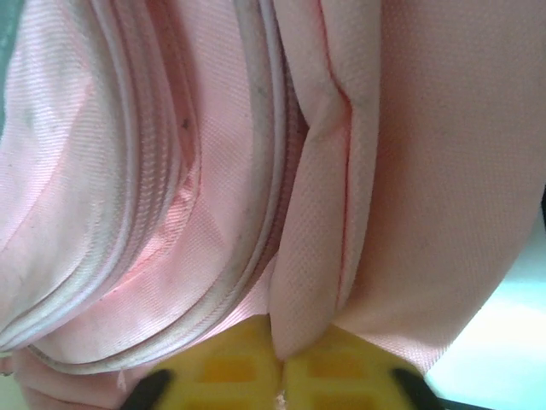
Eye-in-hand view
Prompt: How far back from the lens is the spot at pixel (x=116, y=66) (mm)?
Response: 81 millimetres, roughly.

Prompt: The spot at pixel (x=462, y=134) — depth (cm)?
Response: The camera is 7.7 centimetres from the spot at pixel (x=462, y=134).

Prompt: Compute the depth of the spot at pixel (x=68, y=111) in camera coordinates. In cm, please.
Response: It's roughly 8.9 centimetres from the lens.

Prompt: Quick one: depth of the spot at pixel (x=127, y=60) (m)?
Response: About 0.081 metres.

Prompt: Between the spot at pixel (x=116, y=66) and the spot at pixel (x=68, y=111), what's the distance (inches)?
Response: Approximately 0.8 inches.

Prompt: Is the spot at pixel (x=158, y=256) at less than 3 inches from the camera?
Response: no

